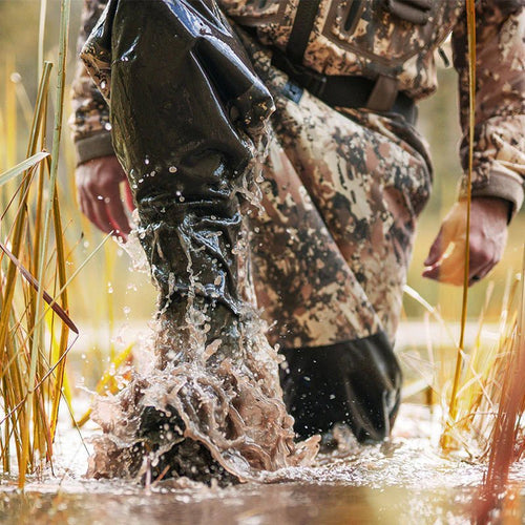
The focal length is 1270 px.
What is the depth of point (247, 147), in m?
1.739
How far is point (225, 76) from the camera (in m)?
1.718
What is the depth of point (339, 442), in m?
2.109
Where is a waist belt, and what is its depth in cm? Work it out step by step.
Location: (349, 89)
Endpoints: (272, 64), (416, 109)
Size in the image = sqrt((416 - 272)^2 + (109 - 64)^2) = 151 px
Actual size ≈ 25.8 cm
Depth = focal length * actual size / size in the image = 1270 * 25.8 / 151 = 217.0 cm
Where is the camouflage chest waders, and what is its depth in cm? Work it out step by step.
Location: (335, 252)
Endpoints: (326, 104), (360, 438)
Size in the image = sqrt((360 - 326)^2 + (438 - 104)^2) = 336 px
Actual size ≈ 56.5 cm
Depth = focal length * actual size / size in the image = 1270 * 56.5 / 336 = 213.6 cm
